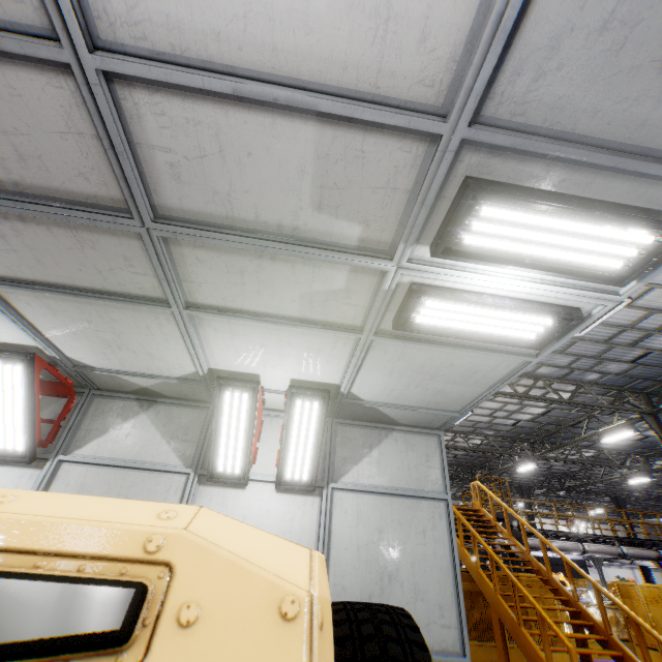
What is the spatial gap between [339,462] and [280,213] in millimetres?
4237

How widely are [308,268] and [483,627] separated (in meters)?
12.7

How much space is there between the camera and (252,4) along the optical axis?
151cm

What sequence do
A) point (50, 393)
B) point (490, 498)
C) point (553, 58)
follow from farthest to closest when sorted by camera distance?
1. point (490, 498)
2. point (50, 393)
3. point (553, 58)

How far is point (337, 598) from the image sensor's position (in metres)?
4.41

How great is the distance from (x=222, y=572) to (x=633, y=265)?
10.5 feet

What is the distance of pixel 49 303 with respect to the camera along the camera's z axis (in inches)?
141

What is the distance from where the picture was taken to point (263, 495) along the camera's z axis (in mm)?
4957

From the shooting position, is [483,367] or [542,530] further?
[542,530]

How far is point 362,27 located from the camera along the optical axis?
5.09ft

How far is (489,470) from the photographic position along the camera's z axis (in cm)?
2684

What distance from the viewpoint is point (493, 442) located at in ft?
70.7

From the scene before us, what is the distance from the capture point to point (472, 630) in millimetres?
9844

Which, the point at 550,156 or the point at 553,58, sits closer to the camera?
the point at 553,58

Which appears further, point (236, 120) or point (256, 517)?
point (256, 517)

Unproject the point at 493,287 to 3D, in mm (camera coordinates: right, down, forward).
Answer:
(1389, -375, 2822)

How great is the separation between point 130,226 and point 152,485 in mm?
3961

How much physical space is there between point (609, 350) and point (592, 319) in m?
11.8

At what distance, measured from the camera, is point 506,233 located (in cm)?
232

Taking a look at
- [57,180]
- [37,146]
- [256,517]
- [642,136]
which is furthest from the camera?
[256,517]

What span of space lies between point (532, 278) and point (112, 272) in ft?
12.3

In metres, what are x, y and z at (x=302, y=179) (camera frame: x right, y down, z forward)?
(-0.19, -1.01, 2.20)

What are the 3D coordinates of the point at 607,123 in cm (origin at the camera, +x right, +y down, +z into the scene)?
(151, -113, 181)
